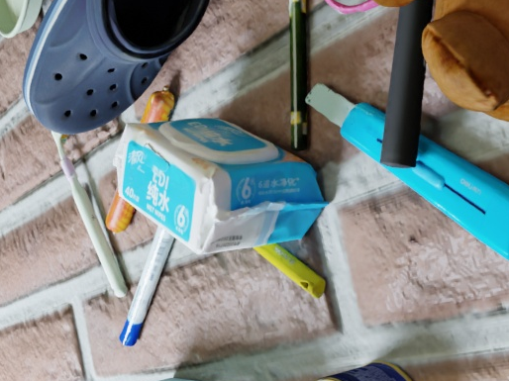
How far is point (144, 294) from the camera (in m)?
0.771
